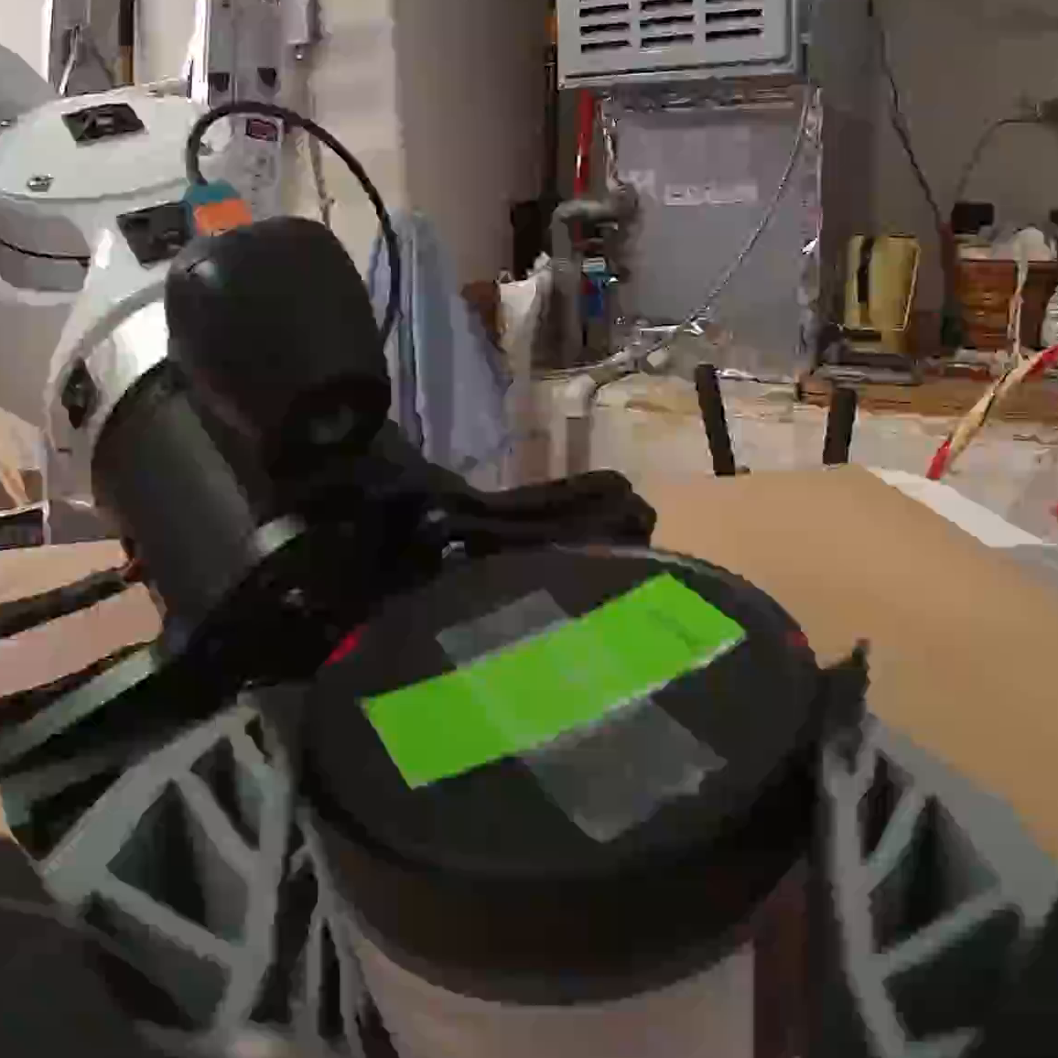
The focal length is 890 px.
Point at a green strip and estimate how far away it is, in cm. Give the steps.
Position in the image: (563, 677)
Endpoints: (386, 751), (718, 609)
Size in pixels = sqrt((718 - 386)**2 + (751 - 609)**2) = 361 px
True size ~ 4.6 cm
Distance from the camera = focal length * true size / size in pixels = 890 * 4.6 / 361 = 11.3 cm
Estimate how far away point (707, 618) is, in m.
0.12
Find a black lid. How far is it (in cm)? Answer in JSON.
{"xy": [473, 866], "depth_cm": 8.8}
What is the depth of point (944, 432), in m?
1.14
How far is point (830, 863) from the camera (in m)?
0.08
